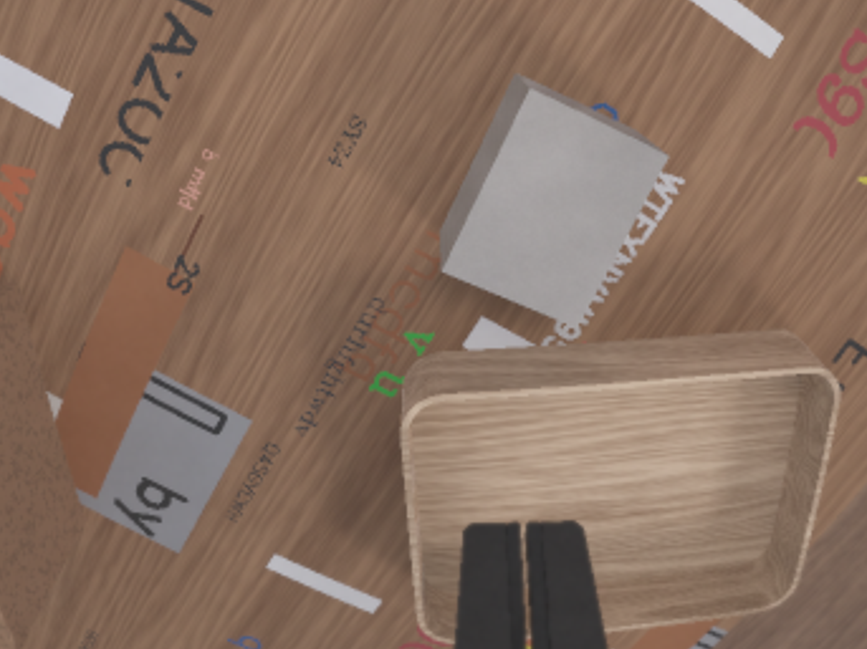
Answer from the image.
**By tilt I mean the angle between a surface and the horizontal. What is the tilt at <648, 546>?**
0°.

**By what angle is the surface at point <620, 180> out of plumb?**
90°.

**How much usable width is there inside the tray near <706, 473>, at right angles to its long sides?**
107 millimetres.

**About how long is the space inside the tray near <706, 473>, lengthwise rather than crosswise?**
145 millimetres.

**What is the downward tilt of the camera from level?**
65°.

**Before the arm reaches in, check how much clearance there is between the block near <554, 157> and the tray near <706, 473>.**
23 millimetres.

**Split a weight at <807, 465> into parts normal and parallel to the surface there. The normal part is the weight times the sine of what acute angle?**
1°.

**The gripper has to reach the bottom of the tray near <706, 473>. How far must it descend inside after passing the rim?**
27 millimetres.

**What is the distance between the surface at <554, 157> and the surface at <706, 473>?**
151 millimetres.

